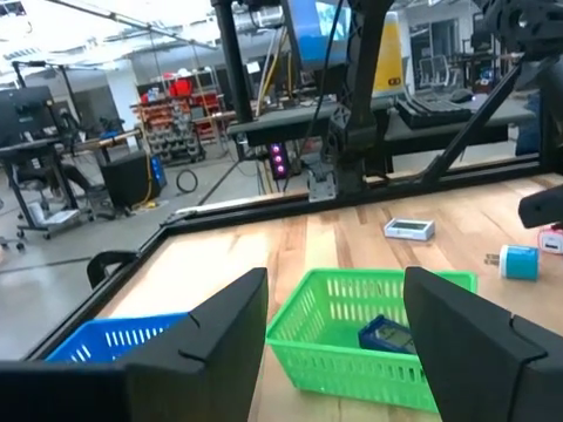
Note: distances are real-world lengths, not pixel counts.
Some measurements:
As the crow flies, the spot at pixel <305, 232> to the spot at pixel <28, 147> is 4078 mm.
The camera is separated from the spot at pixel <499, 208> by 549 mm.
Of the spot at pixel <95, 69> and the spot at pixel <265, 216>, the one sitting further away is the spot at pixel <95, 69>.
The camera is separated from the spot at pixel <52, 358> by 327 mm.
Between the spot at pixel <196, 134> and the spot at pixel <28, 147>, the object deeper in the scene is the spot at pixel <196, 134>.
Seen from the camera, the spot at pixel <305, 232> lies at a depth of 616 mm.
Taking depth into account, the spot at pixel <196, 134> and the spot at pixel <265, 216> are 4460 mm apart.
